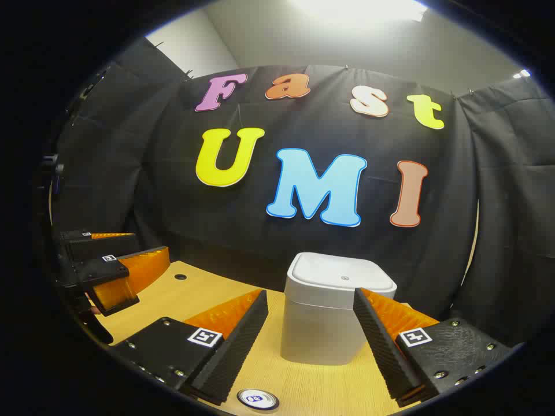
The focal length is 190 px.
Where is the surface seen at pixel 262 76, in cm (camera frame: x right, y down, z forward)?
(-12.9, -80.7, 76.1)

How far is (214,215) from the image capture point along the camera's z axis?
0.763m

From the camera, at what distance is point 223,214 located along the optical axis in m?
0.754

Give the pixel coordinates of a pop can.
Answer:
(258, 398)

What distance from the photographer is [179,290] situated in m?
0.557

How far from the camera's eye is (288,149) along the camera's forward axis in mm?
689

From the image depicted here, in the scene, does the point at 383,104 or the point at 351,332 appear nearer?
the point at 351,332

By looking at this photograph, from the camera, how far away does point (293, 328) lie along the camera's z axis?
0.278 m

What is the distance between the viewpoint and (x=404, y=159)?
58.9 cm

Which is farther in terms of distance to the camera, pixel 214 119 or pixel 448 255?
pixel 214 119

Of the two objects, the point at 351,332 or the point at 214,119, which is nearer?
the point at 351,332

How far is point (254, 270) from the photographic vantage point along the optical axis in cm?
73.4

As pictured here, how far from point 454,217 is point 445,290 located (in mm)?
385

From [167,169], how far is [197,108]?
0.398 meters

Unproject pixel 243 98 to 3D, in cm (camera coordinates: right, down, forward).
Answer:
(-19.9, -61.9, 76.7)

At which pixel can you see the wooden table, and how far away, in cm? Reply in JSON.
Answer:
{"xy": [200, 294], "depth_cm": 57.3}

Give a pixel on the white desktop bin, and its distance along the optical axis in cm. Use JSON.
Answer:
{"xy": [321, 329], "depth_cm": 26.0}

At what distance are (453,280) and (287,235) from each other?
2.588 ft

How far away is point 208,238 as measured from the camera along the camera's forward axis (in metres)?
0.775

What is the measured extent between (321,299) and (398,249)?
1.793 feet
